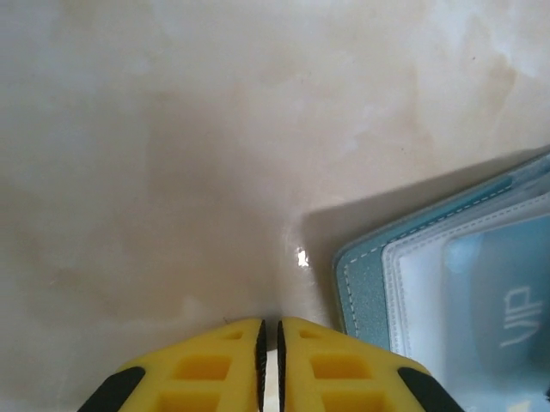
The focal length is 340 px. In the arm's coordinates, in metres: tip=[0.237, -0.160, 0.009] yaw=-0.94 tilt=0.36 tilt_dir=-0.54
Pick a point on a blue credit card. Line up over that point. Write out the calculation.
Blue credit card: at (497, 268)
Going straight down, the gripper lands at: (272, 332)
Error right in the picture ≈ 0.061 m
Error up in the picture ≈ 0.017 m
Picture right, in the arm's axes = (cos(yaw), sin(yaw)) = (cos(-0.94), sin(-0.94)) = (0.590, -0.808)
Picture up, in the arm's axes = (-sin(yaw), cos(yaw)) = (0.808, 0.590)
Move = error right × picture right + error up × picture up = 0.061 × (0.590, -0.808) + 0.017 × (0.808, 0.590) = (0.050, -0.039) m
Goal = tip + move = (0.237, -0.160) + (0.050, -0.039) = (0.287, -0.199) m
Distance to move = √(0.050² + (-0.039)²) = 0.063 m
Lined up before moving (within 0.02 m)? 0.063 ≥ 0.02, so no
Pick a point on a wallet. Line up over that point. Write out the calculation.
Wallet: at (443, 287)
Going straight down, the gripper lands at: (272, 332)
Error right in the picture ≈ 0.046 m
Error up in the picture ≈ 0.012 m
Picture right, in the arm's axes = (cos(yaw), sin(yaw)) = (cos(-0.94), sin(-0.94)) = (0.590, -0.808)
Picture up, in the arm's axes = (-sin(yaw), cos(yaw)) = (0.808, 0.590)
Move = error right × picture right + error up × picture up = 0.046 × (0.590, -0.808) + 0.012 × (0.808, 0.590) = (0.037, -0.030) m
Goal = tip + move = (0.237, -0.160) + (0.037, -0.030) = (0.274, -0.190) m
Distance to move = √(0.037² + (-0.030)²) = 0.048 m
Lined up before moving (within 0.02 m)? 0.048 ≥ 0.02, so no
